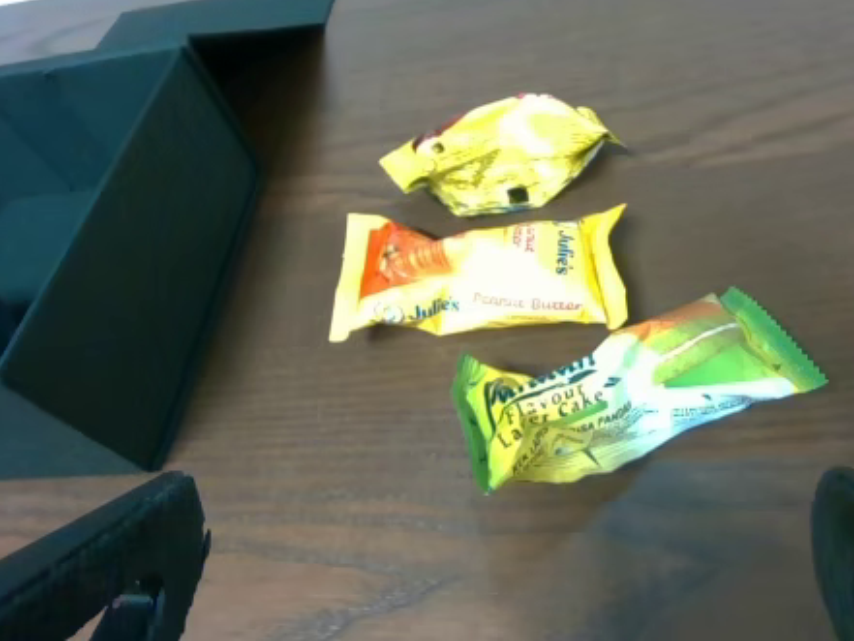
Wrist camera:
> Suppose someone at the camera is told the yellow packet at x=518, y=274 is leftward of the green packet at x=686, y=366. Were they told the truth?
yes
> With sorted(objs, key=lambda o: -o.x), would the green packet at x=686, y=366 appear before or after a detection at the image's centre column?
before
